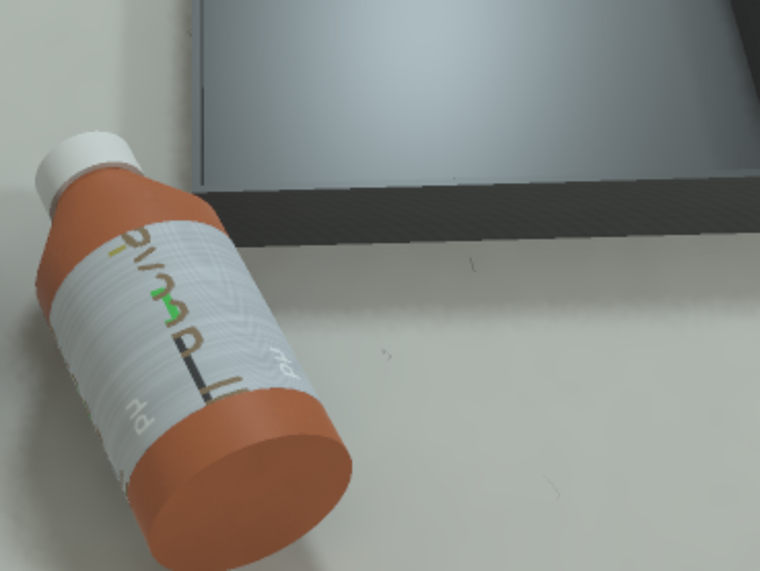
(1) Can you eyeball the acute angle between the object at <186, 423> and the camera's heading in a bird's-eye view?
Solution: approximately 29 deg
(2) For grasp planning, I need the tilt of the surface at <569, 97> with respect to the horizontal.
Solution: approximately 0 deg
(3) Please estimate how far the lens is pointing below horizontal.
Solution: approximately 51 deg
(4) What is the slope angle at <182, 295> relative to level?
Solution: approximately 4 deg
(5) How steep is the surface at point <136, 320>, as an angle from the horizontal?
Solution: approximately 23 deg
